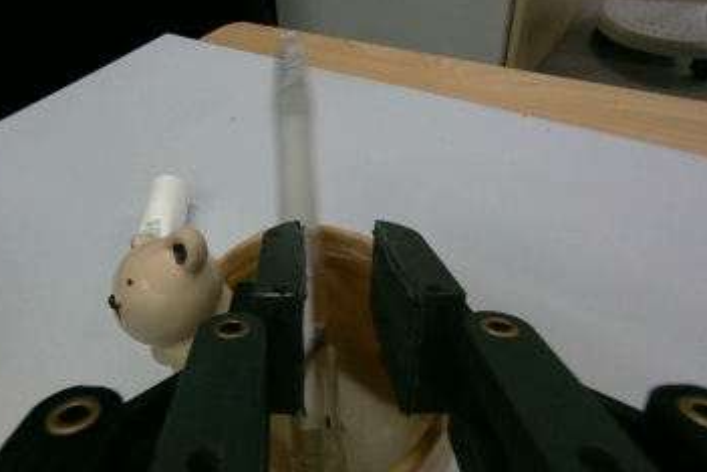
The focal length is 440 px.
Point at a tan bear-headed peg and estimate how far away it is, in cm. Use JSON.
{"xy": [170, 291], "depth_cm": 9.5}
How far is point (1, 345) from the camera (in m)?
0.222
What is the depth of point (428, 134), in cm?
28.9
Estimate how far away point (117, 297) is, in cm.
9.7
